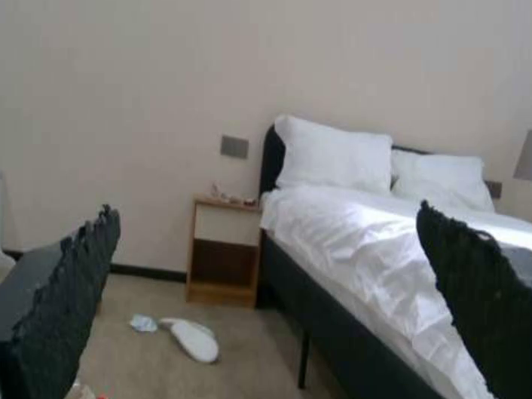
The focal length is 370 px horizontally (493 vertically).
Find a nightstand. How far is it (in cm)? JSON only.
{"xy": [224, 257], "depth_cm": 211.3}
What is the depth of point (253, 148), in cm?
232.4
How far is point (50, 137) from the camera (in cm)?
211.5
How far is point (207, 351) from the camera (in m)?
1.476
